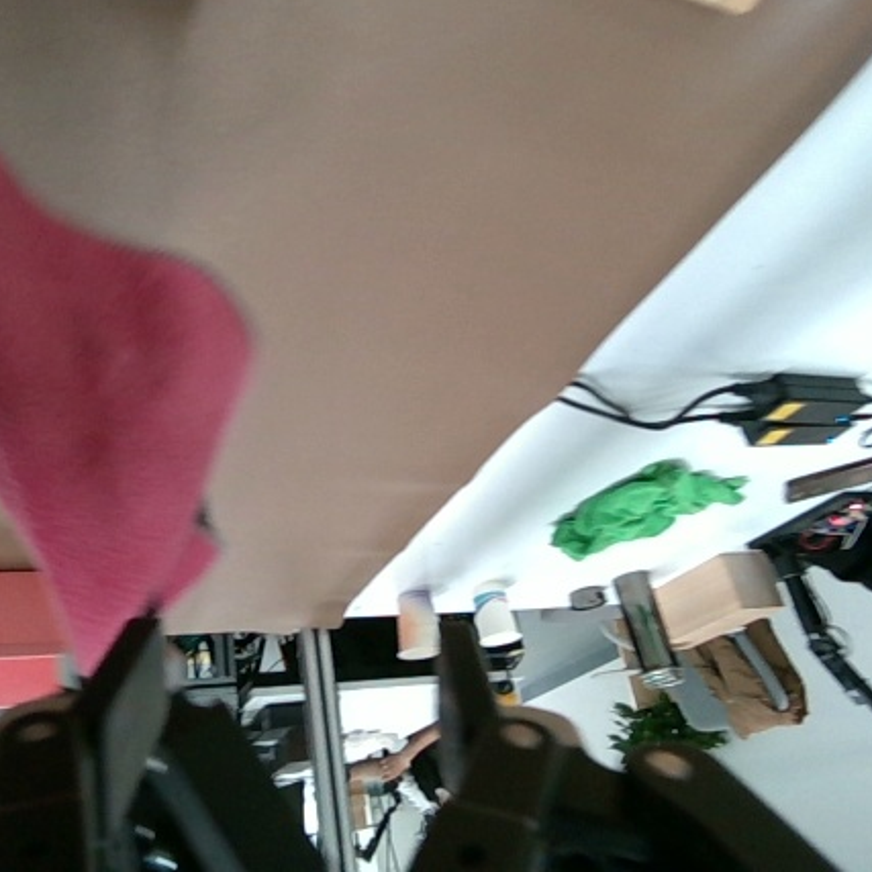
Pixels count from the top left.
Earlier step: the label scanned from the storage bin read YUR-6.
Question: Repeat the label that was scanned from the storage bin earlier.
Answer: The label was YUR-6.

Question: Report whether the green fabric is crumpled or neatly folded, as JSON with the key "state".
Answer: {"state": "crumpled"}

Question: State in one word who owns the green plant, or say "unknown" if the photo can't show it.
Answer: Unknown

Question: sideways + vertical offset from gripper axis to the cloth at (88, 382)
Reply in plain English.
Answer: 0.073 metres to the left and 0.057 metres up to line up with the cloth at (88, 382).

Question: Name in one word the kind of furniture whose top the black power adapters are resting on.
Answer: Table

